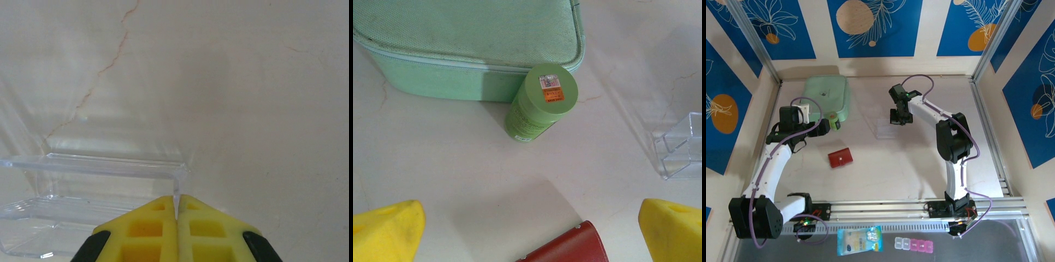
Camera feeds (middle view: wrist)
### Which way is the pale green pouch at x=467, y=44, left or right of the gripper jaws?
Confirmed: left.

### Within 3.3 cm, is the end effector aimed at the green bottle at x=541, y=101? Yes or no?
Yes

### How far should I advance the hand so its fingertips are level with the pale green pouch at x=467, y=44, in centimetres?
About 13.6 cm, forward only.

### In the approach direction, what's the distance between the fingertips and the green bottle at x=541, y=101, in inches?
I'd say 3.9 in.

